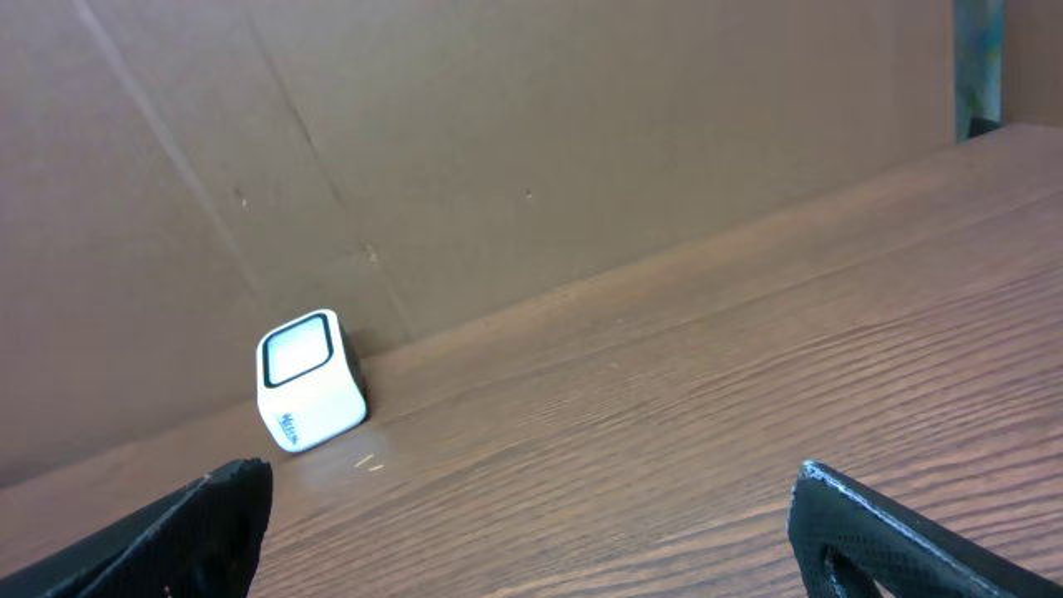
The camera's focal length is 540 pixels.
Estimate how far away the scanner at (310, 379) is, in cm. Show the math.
Actual size ≈ 9.3 cm
Edges: (256, 398), (349, 367)
Size in the image = √((349 − 256)² + (398 − 367)²) = 98 px
Distance = focal length × actual size / size in the image = 540 × 9.3 / 98 = 51.2 cm
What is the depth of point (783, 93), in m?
0.59
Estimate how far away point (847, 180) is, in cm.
62.5
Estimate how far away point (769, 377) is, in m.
0.38
